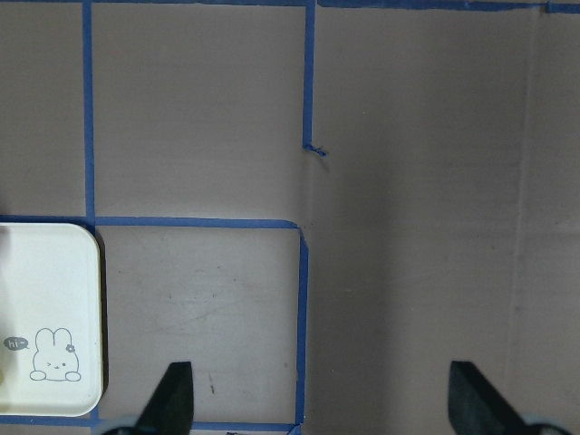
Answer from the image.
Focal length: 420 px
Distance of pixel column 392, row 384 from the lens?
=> Approximately 19.2 inches.
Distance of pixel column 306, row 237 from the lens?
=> Approximately 18.6 inches.
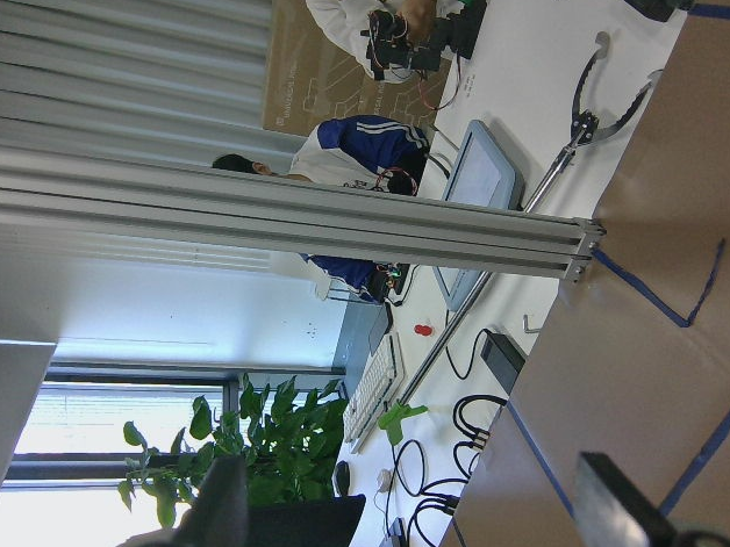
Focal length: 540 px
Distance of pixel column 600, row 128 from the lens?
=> Approximately 27.4 inches.
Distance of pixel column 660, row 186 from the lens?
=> Approximately 19.7 inches.
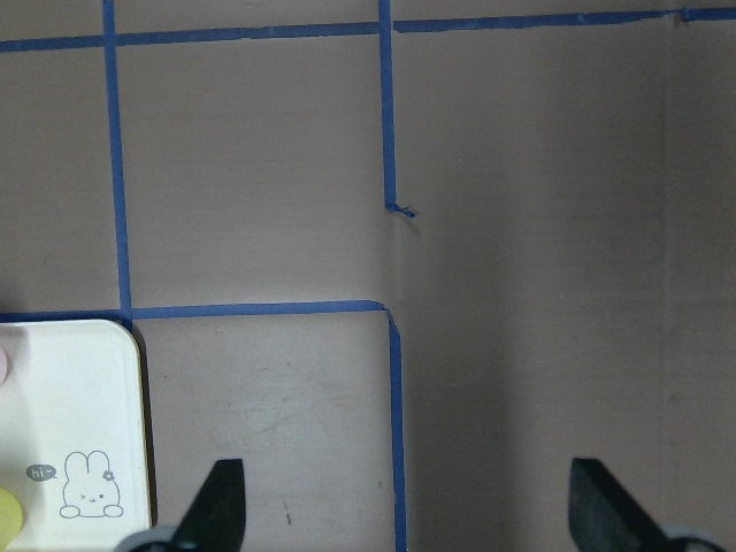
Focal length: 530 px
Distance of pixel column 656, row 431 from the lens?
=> Approximately 18.8 inches.
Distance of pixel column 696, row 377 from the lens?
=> Approximately 18.6 inches.
